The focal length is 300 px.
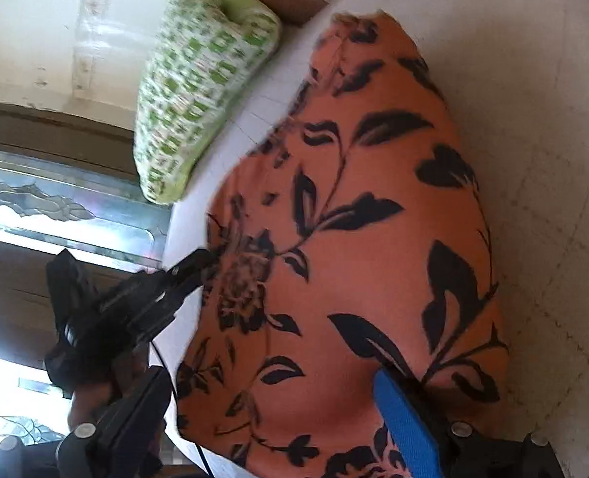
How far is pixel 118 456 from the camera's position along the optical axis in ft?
0.178

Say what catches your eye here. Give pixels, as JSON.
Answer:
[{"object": "bed", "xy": [583, 185]}, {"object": "window", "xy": [20, 200]}, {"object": "garment", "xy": [363, 244]}]

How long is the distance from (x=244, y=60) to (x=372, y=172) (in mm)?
467

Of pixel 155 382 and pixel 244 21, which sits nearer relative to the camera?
pixel 155 382

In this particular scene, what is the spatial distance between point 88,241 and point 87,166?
318 mm

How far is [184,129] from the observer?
55.9cm

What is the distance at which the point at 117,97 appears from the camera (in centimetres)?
105.1

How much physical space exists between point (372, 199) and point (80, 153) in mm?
1302

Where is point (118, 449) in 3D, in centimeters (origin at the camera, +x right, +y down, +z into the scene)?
(-4.6, 5.4, 5.6)

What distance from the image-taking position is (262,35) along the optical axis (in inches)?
17.43

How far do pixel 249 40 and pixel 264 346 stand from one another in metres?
0.496

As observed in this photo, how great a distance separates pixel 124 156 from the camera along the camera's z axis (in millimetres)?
1127

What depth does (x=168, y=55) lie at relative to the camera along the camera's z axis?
0.484 m

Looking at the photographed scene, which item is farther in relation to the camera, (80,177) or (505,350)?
(80,177)

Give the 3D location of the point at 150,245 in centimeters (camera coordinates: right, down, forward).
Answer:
(-58.0, 1.5, 113.7)

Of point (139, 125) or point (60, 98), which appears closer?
point (139, 125)

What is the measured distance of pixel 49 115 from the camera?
900mm

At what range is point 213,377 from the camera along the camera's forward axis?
201mm
